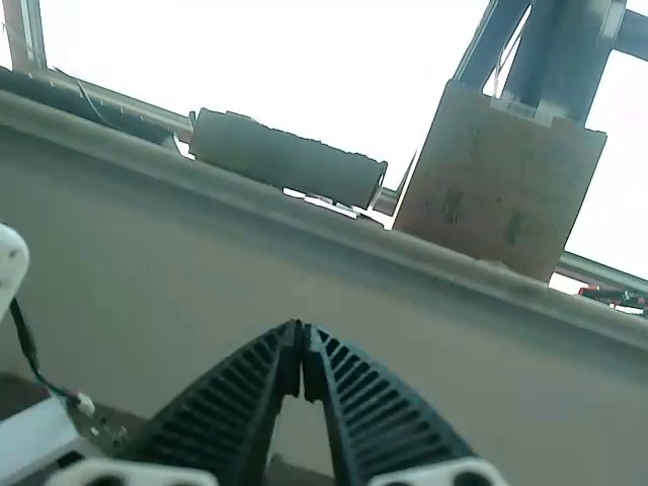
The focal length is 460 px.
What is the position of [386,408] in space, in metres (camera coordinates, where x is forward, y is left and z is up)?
(0.092, -0.010, -0.033)

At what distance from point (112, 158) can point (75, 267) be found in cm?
11.1

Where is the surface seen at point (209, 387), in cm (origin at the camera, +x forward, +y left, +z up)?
(9.8, 2.7, -3.1)

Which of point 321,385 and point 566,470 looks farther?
point 566,470

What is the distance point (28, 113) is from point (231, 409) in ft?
1.482

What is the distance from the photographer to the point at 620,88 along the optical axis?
696 mm

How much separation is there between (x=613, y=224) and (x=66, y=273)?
0.786 m

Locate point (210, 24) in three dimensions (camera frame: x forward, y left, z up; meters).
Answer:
(0.769, 0.210, 0.367)

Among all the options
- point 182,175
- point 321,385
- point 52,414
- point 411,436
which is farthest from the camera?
point 182,175

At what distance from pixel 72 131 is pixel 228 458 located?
1.427ft

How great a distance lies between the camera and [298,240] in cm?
44.8

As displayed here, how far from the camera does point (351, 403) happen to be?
3.73 inches

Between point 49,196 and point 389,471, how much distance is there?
1.508ft

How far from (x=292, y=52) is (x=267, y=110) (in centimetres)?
10.9

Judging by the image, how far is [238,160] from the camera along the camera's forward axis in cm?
42.6

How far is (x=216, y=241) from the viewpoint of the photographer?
1.457 feet

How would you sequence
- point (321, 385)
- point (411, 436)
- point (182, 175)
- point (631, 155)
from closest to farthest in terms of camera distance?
point (411, 436) → point (321, 385) → point (182, 175) → point (631, 155)

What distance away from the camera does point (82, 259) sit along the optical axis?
0.437 m

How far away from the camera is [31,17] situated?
0.781 metres

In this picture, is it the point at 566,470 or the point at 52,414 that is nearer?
the point at 52,414

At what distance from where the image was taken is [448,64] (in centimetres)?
73.7

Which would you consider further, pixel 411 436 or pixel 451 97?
pixel 451 97

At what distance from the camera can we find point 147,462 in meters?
0.075
